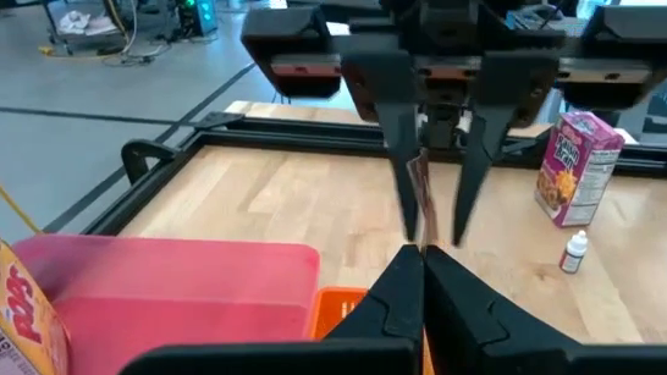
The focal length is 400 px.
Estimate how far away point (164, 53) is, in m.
3.721
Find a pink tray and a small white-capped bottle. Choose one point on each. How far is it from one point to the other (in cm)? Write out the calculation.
Pink tray: at (147, 294), depth ≈ 36.4 cm
Small white-capped bottle: at (572, 257), depth ≈ 40.0 cm
Gap across the image ≈ 41.2 cm
Depth gap = 40.0 - 36.4 = 3.6 cm
Distance = sqrt(gap across the image^2 + depth gap^2) = sqrt(41.2^2 + 3.6^2) = 41.4 cm
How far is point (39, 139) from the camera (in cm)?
228.3
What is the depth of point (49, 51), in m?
3.572
